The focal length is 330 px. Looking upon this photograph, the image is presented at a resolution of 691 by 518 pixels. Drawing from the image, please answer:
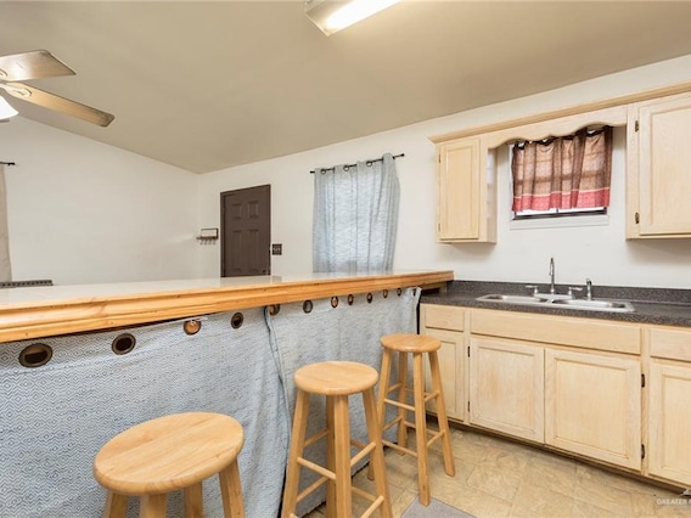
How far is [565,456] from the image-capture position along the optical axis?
1954 mm

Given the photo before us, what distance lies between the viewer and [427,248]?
2.99m

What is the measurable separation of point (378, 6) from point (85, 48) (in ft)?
6.74

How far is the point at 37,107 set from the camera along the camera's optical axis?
123 inches

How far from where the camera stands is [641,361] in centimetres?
167

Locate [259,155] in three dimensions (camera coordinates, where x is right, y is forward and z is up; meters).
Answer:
(-1.03, 3.97, 1.24)

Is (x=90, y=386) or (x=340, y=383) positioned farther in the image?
(x=340, y=383)

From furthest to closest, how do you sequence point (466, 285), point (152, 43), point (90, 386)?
point (466, 285) → point (152, 43) → point (90, 386)

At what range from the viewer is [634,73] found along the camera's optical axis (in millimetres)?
2160

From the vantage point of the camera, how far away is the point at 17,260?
321 centimetres

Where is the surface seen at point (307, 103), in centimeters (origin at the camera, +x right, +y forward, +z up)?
(-33, 280, 130)

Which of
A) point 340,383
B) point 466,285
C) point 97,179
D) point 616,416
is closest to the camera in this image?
point 340,383

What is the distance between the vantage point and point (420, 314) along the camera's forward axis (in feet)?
7.63

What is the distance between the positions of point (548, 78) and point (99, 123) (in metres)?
2.98

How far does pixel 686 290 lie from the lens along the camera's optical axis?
201 cm

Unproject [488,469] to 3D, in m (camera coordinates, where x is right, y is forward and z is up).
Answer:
(0.77, 1.84, -1.15)

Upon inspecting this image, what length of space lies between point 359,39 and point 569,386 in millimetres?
2297

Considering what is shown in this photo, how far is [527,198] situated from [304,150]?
232 centimetres

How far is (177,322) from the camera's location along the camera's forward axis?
3.47 feet

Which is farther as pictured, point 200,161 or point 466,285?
point 200,161

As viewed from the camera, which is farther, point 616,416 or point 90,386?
point 616,416

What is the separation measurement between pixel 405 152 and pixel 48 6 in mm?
2609

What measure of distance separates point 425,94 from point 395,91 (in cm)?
22
